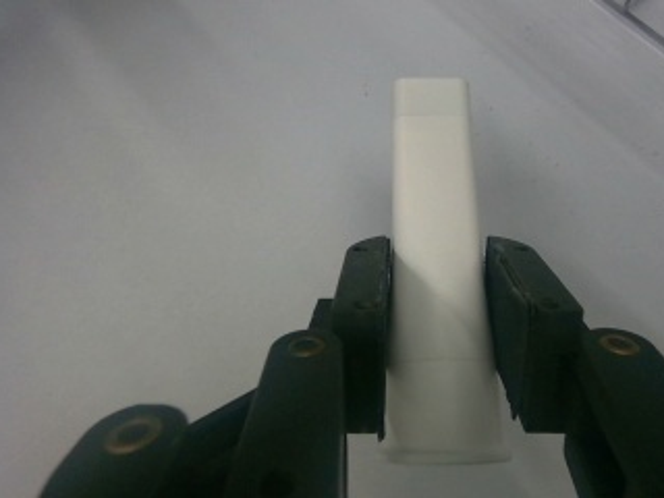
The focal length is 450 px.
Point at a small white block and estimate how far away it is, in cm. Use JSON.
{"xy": [434, 208], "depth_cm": 8.4}
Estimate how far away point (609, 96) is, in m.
0.151
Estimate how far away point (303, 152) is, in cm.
16.9
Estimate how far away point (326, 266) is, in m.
0.156
